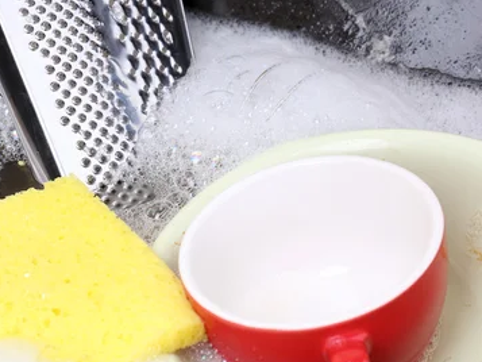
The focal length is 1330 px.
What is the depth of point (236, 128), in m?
0.69
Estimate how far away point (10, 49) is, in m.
0.68
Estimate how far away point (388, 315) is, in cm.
48.8
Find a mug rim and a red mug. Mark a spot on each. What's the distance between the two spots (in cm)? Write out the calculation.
Mug rim: pixel (278, 170), depth ≈ 56.1 cm
Red mug: pixel (322, 274), depth ≈ 57.0 cm
Gap across the image ≈ 4.8 cm
Depth gap = 57.0 − 56.1 = 0.9 cm
Straight-line distance = √(gap across the image² + depth gap²) = √(4.8² + 0.9²) = 4.9 cm
